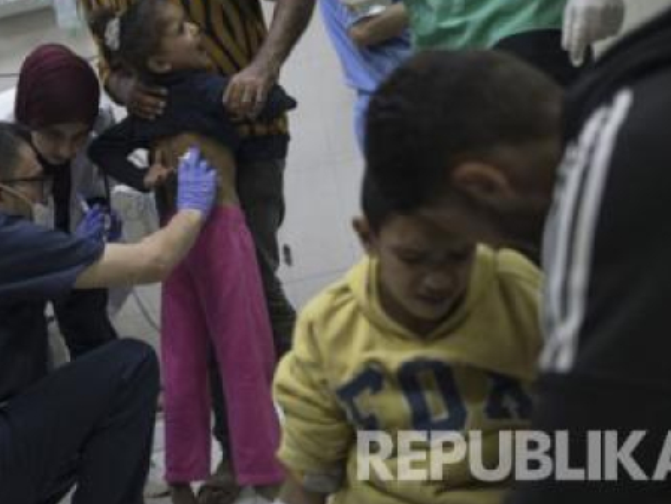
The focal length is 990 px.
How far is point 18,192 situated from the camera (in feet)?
6.18

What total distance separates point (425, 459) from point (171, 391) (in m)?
1.06

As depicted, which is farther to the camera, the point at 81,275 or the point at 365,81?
the point at 365,81

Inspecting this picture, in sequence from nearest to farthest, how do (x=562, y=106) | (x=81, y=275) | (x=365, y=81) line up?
(x=562, y=106) < (x=81, y=275) < (x=365, y=81)

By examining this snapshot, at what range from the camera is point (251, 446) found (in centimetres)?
201

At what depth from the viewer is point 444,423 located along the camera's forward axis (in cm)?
118

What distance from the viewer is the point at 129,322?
11.5 ft

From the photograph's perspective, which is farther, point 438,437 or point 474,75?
point 438,437

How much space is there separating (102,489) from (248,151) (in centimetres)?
78

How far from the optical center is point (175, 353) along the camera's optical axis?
7.04ft

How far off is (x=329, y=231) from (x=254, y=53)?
1291mm

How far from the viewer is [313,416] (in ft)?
4.02

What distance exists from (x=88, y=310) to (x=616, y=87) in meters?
1.86

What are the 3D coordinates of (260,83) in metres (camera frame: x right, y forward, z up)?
(-0.15, 2.05, 0.35)

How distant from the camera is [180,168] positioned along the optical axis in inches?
79.7

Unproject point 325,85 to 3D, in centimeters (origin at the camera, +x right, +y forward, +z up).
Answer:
(-4, 344, 57)

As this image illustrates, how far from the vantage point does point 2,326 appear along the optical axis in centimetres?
180

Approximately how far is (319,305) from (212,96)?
0.91 metres

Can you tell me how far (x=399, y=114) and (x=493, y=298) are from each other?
13.4 inches

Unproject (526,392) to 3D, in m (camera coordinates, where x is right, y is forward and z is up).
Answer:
(0.22, 1.18, -0.17)

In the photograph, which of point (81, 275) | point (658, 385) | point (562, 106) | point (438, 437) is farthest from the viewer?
point (81, 275)

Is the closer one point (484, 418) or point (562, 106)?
point (562, 106)

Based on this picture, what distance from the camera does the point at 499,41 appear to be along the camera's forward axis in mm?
1722
